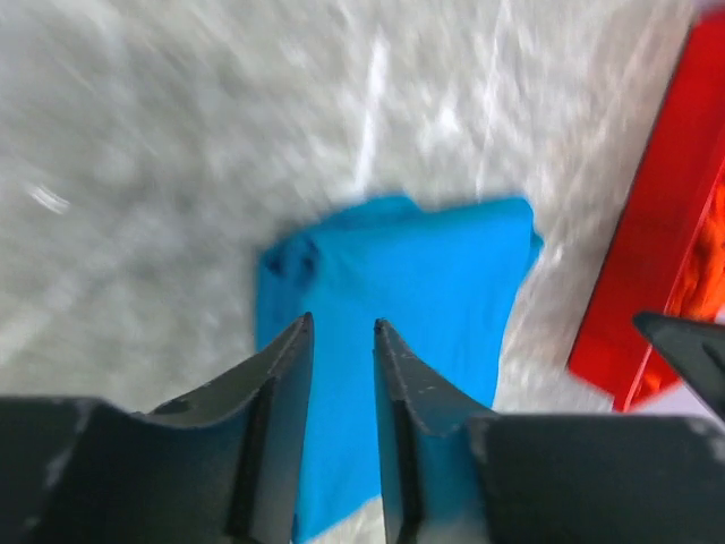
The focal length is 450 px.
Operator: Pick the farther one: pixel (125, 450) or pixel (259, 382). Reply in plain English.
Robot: Pixel (259, 382) is further.
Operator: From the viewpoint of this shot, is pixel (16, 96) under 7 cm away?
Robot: Nope.
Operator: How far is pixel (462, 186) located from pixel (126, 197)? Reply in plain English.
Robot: Approximately 21.2 cm.
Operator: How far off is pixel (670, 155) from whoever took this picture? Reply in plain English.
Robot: Roughly 45.8 cm.
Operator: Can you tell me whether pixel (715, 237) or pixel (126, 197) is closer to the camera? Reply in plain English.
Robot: Should be pixel (126, 197).
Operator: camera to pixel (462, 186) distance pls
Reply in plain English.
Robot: Roughly 30.8 cm.
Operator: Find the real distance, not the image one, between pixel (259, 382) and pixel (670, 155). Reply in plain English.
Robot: My estimate is 52.4 cm.
